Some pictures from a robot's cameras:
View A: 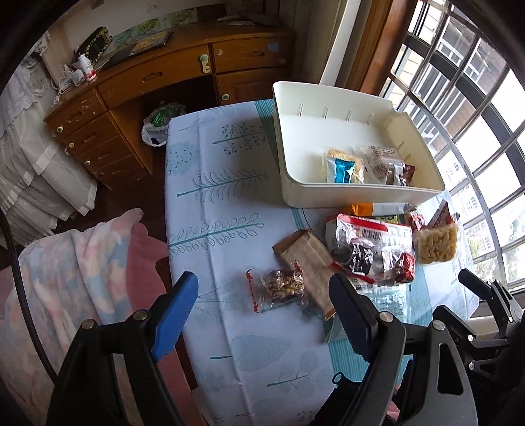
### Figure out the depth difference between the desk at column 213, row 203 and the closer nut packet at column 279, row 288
7.3 cm behind.

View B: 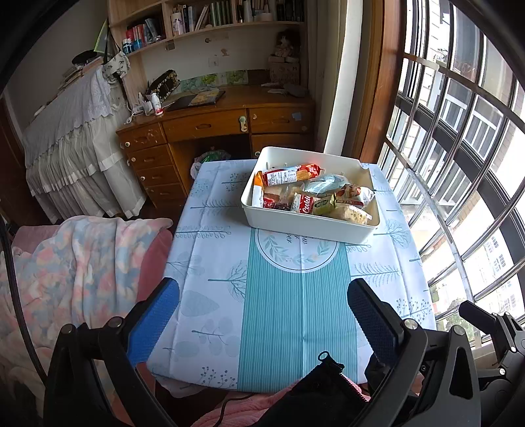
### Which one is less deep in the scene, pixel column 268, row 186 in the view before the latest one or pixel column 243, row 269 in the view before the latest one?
I'd say pixel column 243, row 269 in the view before the latest one.

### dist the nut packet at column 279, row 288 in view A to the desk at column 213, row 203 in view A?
17.0 cm or so.

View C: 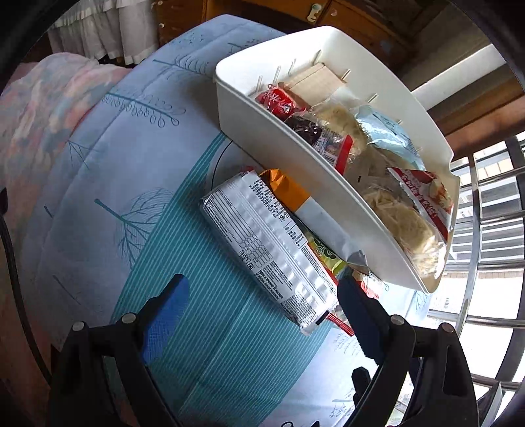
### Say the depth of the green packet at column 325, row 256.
It's roughly 18.1 cm from the lens.

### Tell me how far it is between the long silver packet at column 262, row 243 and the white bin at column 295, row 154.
The distance is about 7.3 cm.

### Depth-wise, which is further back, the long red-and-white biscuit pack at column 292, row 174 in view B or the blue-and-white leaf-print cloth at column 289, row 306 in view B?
The long red-and-white biscuit pack is farther.

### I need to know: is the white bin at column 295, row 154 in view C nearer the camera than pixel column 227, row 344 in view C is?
Yep

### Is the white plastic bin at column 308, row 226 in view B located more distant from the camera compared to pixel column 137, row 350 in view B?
Yep

